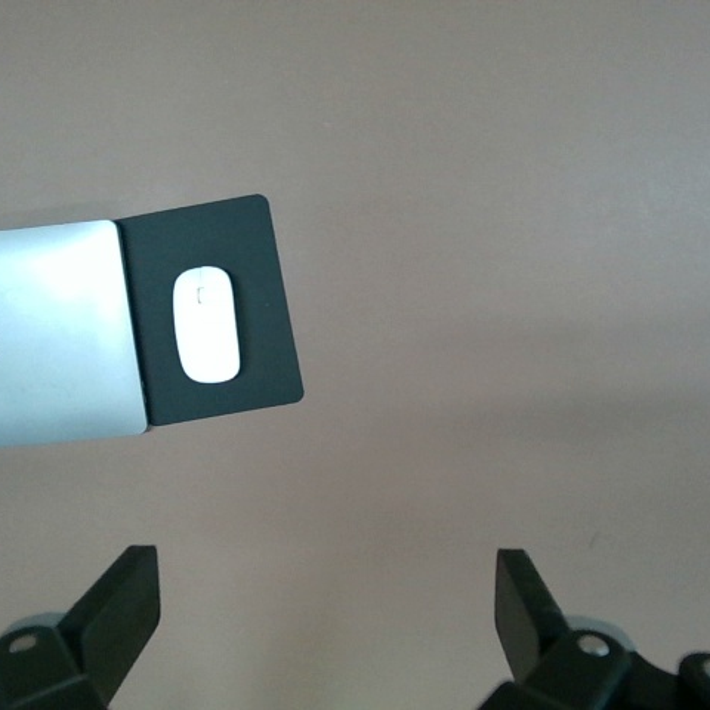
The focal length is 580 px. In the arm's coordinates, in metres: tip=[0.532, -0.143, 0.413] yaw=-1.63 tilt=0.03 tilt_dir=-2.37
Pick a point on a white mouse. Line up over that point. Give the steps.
White mouse: pixel (204, 317)
Going straight down, the gripper lands at: (345, 379)
Error right in the picture ≈ -0.134 m
Error up in the picture ≈ 0.066 m
Picture right, in the arm's axes = (cos(yaw), sin(yaw)) = (cos(-1.63), sin(-1.63)) = (-0.059, -0.998)
Picture up, in the arm's axes = (-sin(yaw), cos(yaw)) = (0.998, -0.059)
Move = error right × picture right + error up × picture up = -0.134 × (-0.059, -0.998) + 0.066 × (0.998, -0.059) = (0.074, 0.130) m
New position = tip + move = (0.532, -0.143) + (0.074, 0.130) = (0.606, -0.013) m
Distance to move = √(0.074² + 0.130²) = 0.150 m
Lined up already (within 0.02 m)? 0.150 ≥ 0.02, so no
